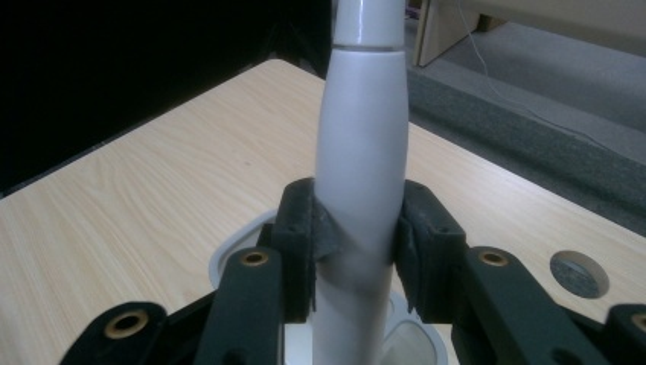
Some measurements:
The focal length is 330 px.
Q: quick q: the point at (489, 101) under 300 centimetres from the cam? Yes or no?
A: yes
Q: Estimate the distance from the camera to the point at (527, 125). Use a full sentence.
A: The point at (527, 125) lies at roughly 143 centimetres from the camera.
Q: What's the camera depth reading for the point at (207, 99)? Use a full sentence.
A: From where the picture was taken, the point at (207, 99) is about 53 centimetres away.
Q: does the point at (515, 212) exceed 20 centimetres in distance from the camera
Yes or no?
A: yes
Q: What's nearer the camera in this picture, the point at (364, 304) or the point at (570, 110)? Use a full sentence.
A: Comparing the point at (364, 304) and the point at (570, 110), the smaller distance from the camera belongs to the point at (364, 304).
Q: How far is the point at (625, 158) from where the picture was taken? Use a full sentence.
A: The camera sees the point at (625, 158) at a depth of 129 centimetres.
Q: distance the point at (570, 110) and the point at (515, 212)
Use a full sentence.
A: A string stretched from the point at (570, 110) to the point at (515, 212) would measure 147 centimetres.
